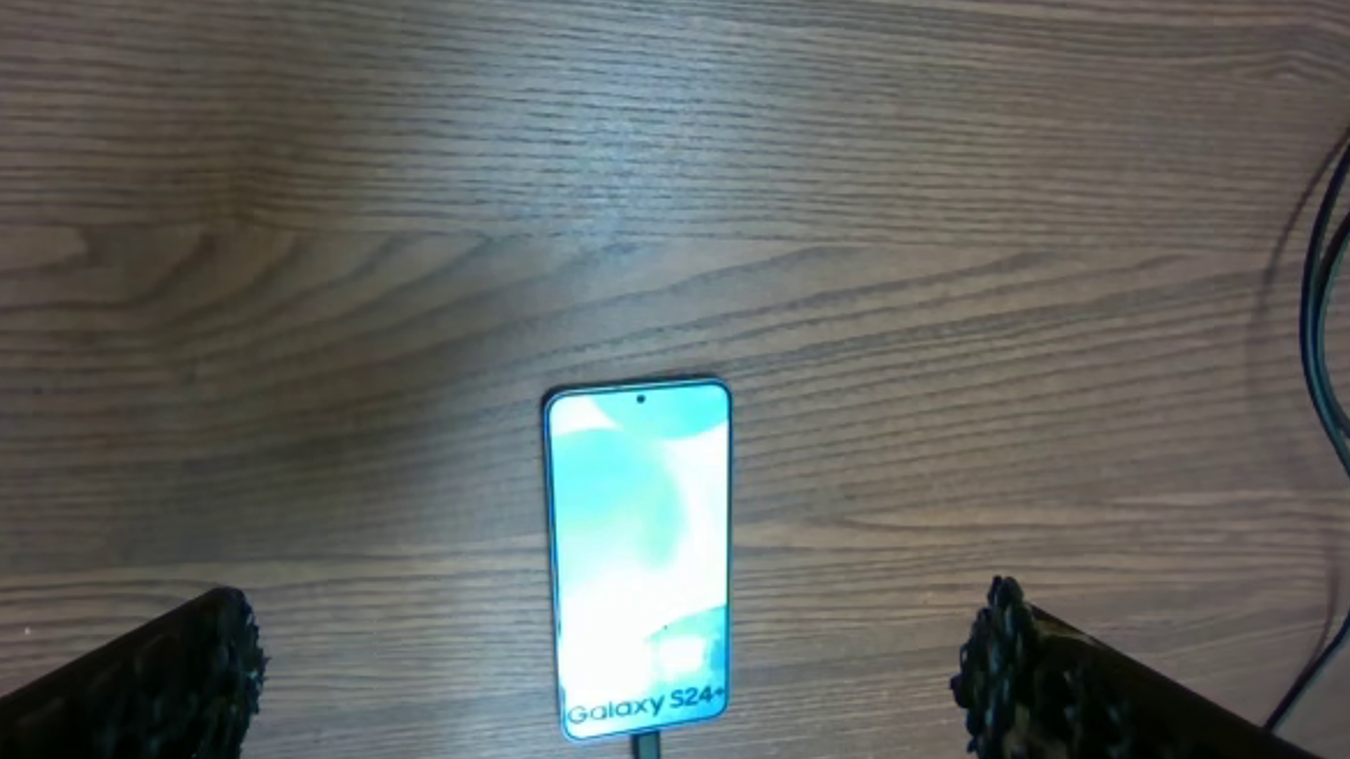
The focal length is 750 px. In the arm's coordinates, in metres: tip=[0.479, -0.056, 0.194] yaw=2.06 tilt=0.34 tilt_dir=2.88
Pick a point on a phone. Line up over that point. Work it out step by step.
Phone: pixel (635, 434)
Where the gripper would land: (501, 348)
Error right in the picture ≈ 0.051 m
Error up in the picture ≈ -0.035 m
Picture right, in the arm's axes = (cos(yaw), sin(yaw)) = (cos(2.06), sin(2.06)) = (-0.470, 0.883)
Picture up, in the arm's axes = (-sin(yaw), cos(yaw)) = (-0.883, -0.470)
Move = error right * picture right + error up * picture up = 0.051 * (-0.470, 0.883) + (-0.035) * (-0.883, -0.470) = (0.007, 0.061) m
New position = tip + move = (0.479, -0.056) + (0.007, 0.061) = (0.486, 0.005) m
Distance to move = sqrt(0.007^2 + 0.061^2) = 0.061 m
Lined up before the move (within 0.02 m)? 0.061 >= 0.02, so no
